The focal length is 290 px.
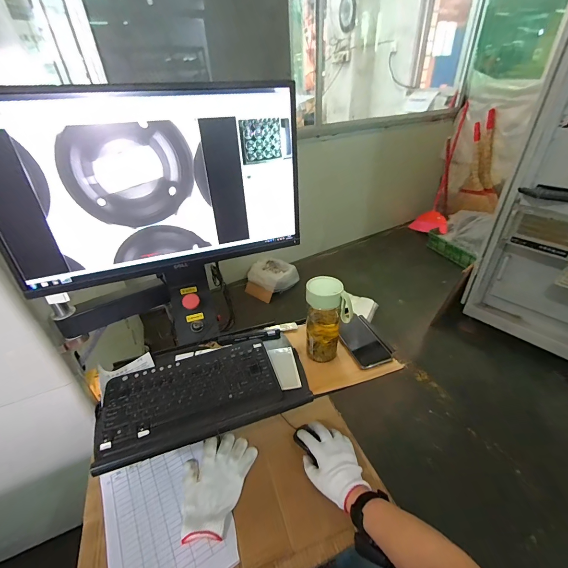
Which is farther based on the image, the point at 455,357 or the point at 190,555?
the point at 455,357

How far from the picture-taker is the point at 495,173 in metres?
2.26

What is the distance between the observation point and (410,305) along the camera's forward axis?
2086 millimetres

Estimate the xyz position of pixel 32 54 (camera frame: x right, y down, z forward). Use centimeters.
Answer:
(-97.0, -88.7, 114.0)

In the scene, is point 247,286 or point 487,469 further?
point 247,286

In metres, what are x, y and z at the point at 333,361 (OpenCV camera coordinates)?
(0.107, 0.168, 0.638)

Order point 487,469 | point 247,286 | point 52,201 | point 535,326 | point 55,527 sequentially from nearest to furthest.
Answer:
point 52,201, point 55,527, point 487,469, point 535,326, point 247,286

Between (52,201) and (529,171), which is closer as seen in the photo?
(52,201)

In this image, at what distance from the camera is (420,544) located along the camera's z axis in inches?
15.91

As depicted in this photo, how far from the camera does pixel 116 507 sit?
58.0 cm

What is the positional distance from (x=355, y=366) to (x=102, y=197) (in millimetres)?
581

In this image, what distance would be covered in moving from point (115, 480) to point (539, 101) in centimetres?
185.9

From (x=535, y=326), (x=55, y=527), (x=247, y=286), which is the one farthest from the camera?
(x=247, y=286)

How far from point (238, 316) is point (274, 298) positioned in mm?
303

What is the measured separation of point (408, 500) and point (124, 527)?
119.8cm

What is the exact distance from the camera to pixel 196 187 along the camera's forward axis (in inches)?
22.42

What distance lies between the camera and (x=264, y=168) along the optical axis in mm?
604

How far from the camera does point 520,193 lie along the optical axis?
121.5cm

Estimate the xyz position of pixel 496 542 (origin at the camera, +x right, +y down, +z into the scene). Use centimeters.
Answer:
(79.0, 96.1, 109.5)

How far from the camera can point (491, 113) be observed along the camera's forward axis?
2.17 metres

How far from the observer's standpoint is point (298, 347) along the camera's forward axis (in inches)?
26.55

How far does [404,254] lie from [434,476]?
1.51 metres

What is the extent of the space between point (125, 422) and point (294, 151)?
602mm
